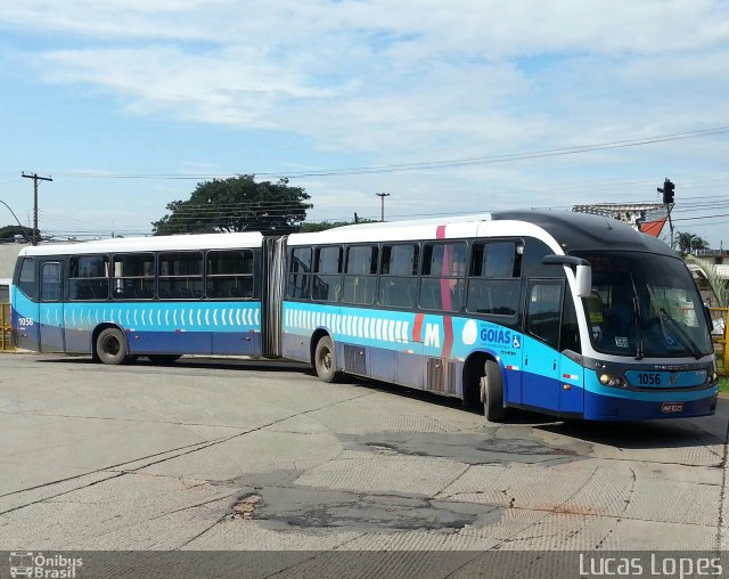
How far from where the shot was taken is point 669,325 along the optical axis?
10.6 meters

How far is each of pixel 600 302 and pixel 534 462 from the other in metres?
2.30

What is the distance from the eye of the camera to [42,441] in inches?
421

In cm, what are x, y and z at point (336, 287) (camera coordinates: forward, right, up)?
(1653, -55, 3)

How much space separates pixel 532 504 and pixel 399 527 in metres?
1.44

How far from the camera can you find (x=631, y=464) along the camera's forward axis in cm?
940

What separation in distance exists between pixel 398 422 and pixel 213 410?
9.77 ft

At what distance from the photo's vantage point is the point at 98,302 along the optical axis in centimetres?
2119

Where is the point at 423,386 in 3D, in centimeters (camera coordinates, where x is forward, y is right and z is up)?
(1370, 97, -160)

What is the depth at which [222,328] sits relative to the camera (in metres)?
19.6

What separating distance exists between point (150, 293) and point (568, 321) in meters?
12.8

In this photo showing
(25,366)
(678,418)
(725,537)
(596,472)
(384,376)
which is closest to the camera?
(725,537)

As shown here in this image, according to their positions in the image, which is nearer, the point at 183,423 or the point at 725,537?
the point at 725,537

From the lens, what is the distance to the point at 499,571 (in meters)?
5.78

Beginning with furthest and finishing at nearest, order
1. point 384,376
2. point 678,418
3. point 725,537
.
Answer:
point 384,376 > point 678,418 > point 725,537

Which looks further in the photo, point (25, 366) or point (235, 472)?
point (25, 366)

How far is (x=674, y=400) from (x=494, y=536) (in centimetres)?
464

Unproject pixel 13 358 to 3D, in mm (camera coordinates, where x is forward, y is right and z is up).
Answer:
(24719, -10437, -2047)

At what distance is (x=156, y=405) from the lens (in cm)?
1351

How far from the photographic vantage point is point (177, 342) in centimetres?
2023

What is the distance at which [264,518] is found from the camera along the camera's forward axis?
725cm

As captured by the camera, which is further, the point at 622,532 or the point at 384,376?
the point at 384,376

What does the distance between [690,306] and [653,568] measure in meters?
5.97
